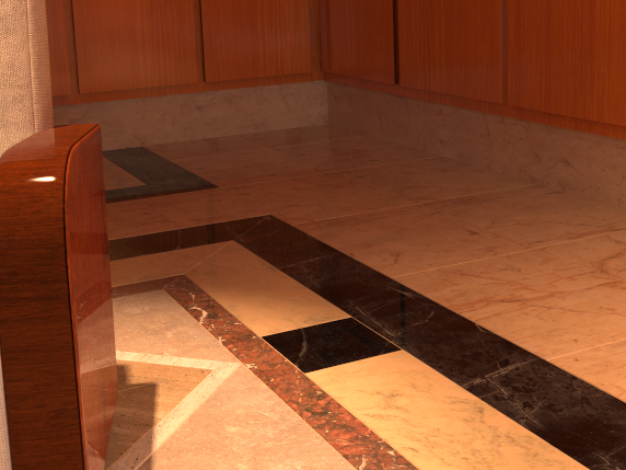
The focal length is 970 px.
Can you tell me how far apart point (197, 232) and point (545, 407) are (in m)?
1.58

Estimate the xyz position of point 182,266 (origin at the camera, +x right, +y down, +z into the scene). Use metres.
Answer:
(-0.38, 0.09, 2.86)

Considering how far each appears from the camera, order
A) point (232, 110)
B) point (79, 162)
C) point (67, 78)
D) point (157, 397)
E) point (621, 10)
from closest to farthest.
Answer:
point (79, 162) → point (157, 397) → point (621, 10) → point (67, 78) → point (232, 110)

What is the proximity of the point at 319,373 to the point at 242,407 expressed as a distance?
211 millimetres

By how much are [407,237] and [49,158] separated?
1.78 meters

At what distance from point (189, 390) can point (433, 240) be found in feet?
3.90

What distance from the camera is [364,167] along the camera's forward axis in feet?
13.5

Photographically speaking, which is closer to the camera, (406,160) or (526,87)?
(526,87)

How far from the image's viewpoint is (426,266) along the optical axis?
2765 millimetres

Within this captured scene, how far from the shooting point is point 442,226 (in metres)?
3.16

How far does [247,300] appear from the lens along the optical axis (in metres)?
2.55

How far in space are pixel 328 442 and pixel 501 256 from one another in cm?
118

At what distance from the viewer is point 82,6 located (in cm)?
446

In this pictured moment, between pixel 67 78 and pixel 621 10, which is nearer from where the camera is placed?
pixel 621 10

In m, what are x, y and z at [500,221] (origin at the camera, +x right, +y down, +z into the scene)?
(0.61, -0.04, 3.18)

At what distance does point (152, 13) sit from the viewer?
461 cm

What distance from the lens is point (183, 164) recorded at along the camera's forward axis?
430cm

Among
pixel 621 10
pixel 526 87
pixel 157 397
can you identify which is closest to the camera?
pixel 157 397

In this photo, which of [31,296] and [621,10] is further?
[621,10]

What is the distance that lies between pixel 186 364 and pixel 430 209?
143 cm

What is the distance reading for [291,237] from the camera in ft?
10.2

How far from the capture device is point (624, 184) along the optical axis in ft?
10.7

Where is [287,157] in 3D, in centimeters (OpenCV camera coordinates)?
(-12, -35, 438)
